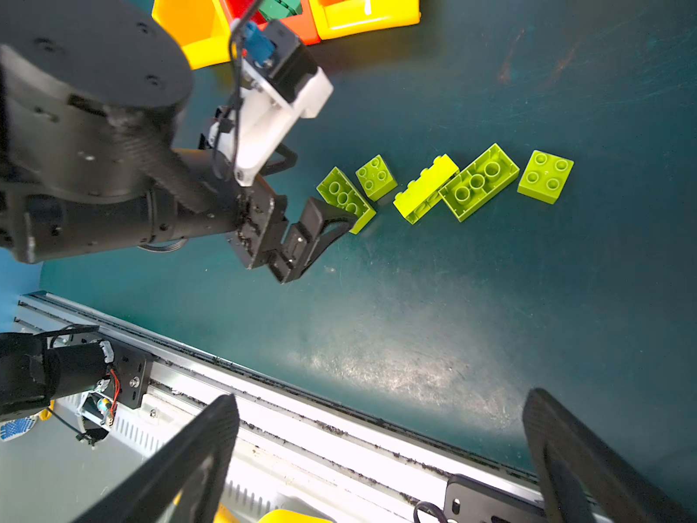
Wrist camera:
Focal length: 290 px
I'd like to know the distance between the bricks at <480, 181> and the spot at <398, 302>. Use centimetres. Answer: Around 13.3cm
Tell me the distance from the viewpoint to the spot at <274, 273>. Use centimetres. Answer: Around 24.1cm
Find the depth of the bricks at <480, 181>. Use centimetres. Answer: Around 26.1cm
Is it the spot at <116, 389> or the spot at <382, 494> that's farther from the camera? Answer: The spot at <116, 389>
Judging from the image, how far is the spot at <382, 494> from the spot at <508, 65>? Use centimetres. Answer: Around 40.5cm
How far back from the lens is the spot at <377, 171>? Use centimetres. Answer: Around 30.5cm
